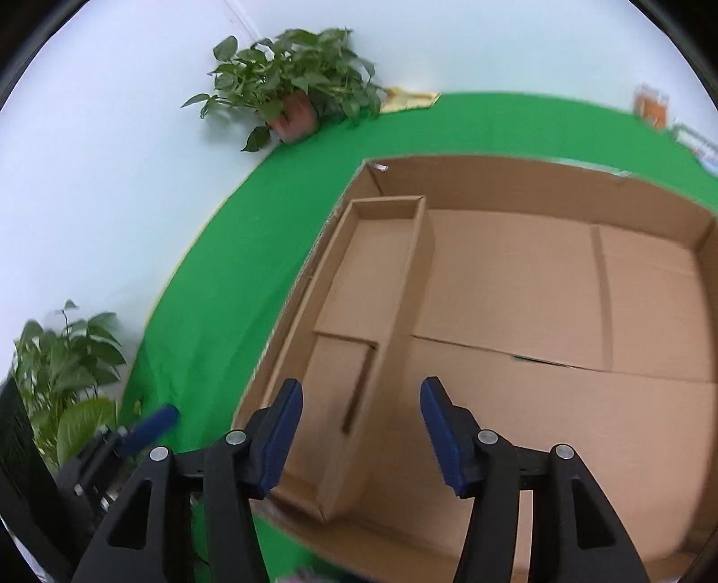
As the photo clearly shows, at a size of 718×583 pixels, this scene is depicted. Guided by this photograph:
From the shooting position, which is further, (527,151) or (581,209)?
(527,151)

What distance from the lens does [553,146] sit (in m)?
0.290

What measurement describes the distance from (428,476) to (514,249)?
0.719ft

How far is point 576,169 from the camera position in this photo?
0.167 meters

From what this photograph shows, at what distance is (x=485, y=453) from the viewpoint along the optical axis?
6.7cm

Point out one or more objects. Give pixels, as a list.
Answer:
- inner tray (372, 269)
- box (538, 292)

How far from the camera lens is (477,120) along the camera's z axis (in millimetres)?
392

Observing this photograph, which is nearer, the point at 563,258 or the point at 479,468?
the point at 479,468

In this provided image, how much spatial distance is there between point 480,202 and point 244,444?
291 mm

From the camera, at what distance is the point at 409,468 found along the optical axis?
19.7cm

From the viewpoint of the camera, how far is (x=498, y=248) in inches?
9.55

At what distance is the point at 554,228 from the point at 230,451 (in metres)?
0.310

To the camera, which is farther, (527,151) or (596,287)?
(527,151)

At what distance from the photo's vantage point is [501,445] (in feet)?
0.226

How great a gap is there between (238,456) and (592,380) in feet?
0.798

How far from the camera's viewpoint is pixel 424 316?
9.73 inches

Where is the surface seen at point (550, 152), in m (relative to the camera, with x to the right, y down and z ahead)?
(0.285, -0.237, 0.288)

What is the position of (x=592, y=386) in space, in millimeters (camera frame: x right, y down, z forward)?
(188, 61, 158)
